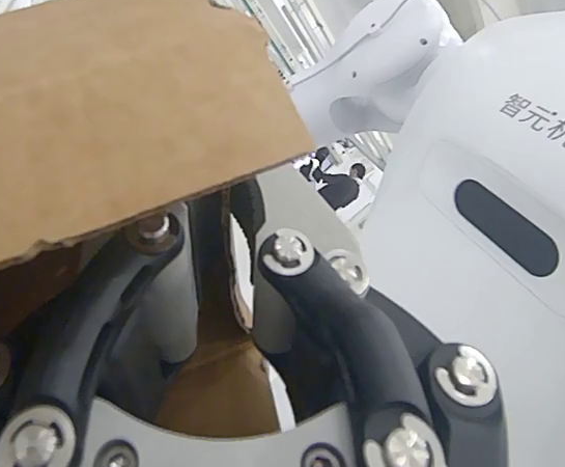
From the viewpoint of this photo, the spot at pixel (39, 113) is 3 in away.
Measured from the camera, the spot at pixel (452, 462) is 3 in away.
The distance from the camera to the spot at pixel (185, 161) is 3 in.
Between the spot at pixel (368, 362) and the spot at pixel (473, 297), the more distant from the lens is the spot at pixel (473, 297).
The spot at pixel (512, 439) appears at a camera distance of 11 in.
